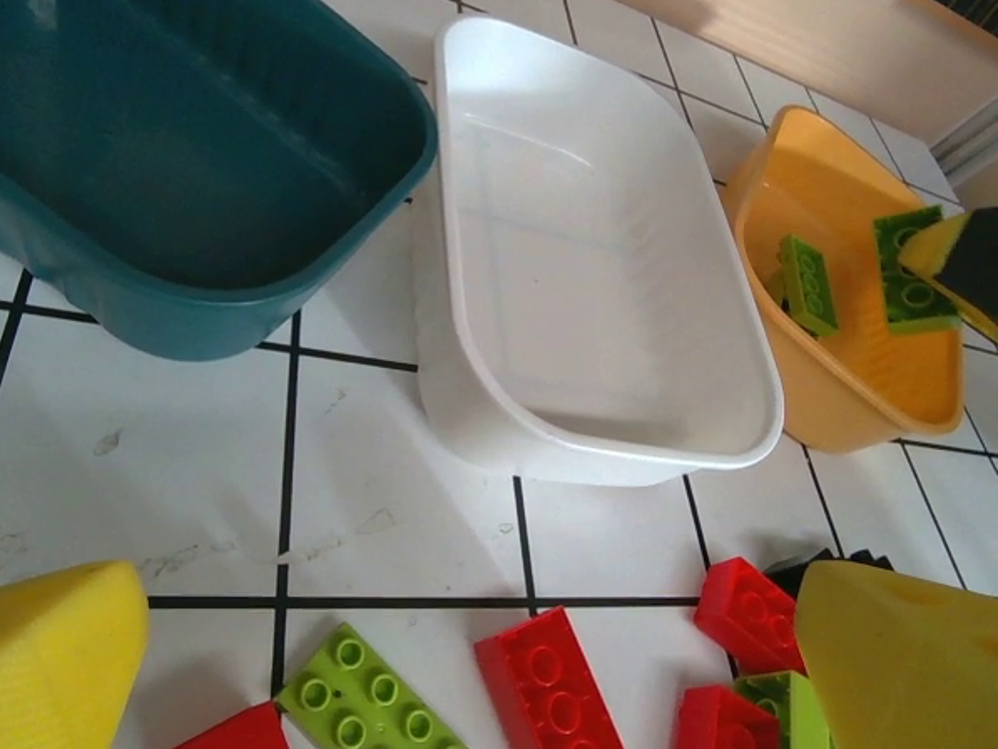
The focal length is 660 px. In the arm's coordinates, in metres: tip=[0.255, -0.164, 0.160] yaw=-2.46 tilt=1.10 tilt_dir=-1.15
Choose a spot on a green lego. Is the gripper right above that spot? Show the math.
Green lego: pixel (355, 701)
Going straight down, the gripper lands at: (251, 697)
Gap right in the image ≈ 0.031 m
Gap up in the image ≈ 0.000 m
Image right, in the arm's axes = (cos(yaw), sin(yaw)) = (cos(-2.46), sin(-2.46)) = (-0.777, -0.630)
Image up, in the arm's axes = (-sin(yaw), cos(yaw)) = (0.630, -0.777)
Move = gap right × image right + gap up × image up = 0.031 × (-0.777, -0.630) + 0.000 × (0.630, -0.777) = (-0.024, -0.020) m
Goal = tip + move = (0.255, -0.164) + (-0.024, -0.020) = (0.231, -0.184) m
Length of the move = √((-0.024)² + (-0.020)²) = 0.031 m
Lined up (within 0.02 m)? 0.031 ≥ 0.02, so no
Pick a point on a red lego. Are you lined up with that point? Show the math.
Red lego: pixel (547, 684)
Going straight down, the gripper lands at: (251, 697)
Gap right in the image ≈ 0.095 m
Gap up in the image ≈ 0.006 m
Image right, in the arm's axes = (cos(yaw), sin(yaw)) = (cos(-2.46), sin(-2.46)) = (-0.777, -0.630)
Image up, in the arm's axes = (-sin(yaw), cos(yaw)) = (0.630, -0.777)
Move = gap right × image right + gap up × image up = 0.095 × (-0.777, -0.630) + 0.006 × (0.630, -0.777) = (-0.070, -0.065) m
Goal = tip + move = (0.255, -0.164) + (-0.070, -0.065) = (0.185, -0.229) m
Length of the move = √((-0.070)² + (-0.065)²) = 0.096 m
Lined up (within 0.02 m)? 0.096 ≥ 0.02, so no
